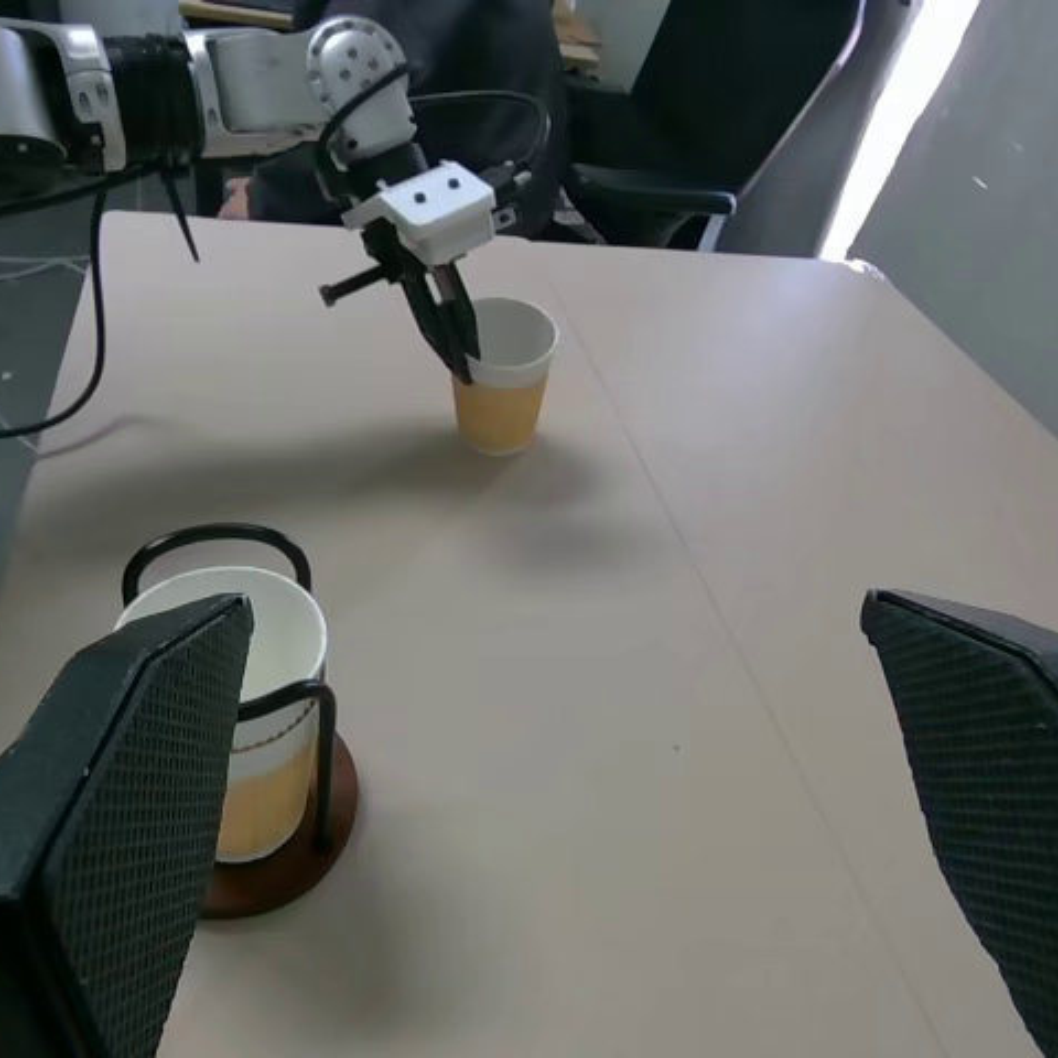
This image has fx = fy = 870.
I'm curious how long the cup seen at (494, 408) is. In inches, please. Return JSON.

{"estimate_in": 4.2}

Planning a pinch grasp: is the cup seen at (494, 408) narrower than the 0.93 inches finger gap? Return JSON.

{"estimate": false}

